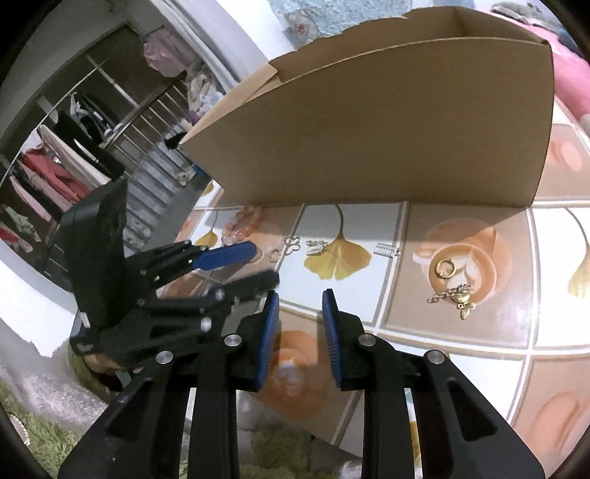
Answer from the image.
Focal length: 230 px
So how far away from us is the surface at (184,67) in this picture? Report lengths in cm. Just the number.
157.0
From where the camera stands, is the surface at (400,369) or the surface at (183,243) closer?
surface at (400,369)
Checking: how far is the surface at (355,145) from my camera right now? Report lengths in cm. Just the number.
14.1
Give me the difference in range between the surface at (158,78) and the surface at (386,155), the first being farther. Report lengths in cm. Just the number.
155.9
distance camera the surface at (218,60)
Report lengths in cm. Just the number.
126.7
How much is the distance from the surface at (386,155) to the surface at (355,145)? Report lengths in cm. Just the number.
2.2
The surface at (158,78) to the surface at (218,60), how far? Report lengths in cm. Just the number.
118.5
